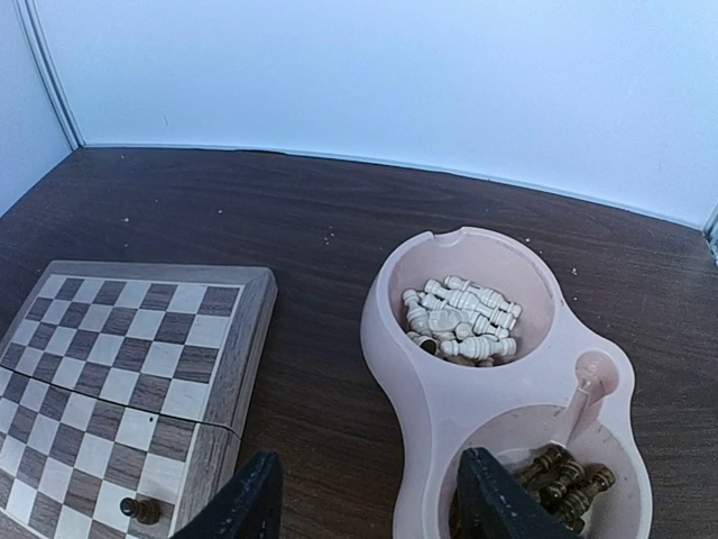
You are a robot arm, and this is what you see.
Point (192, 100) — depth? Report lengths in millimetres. The camera sees point (192, 100) at a depth of 518 millimetres.
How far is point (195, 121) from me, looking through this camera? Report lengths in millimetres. Point (195, 121) sits 544 millimetres from the camera.
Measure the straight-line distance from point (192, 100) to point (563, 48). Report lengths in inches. Straight-line distance, point (192, 100) to point (563, 48): 20.6 inches.
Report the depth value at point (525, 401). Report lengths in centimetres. In this image, the depth of point (525, 401) is roughly 20.0 centimetres.
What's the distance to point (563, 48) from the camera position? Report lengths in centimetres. The distance from the camera to point (563, 48) is 33.0 centimetres.
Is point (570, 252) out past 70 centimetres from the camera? no
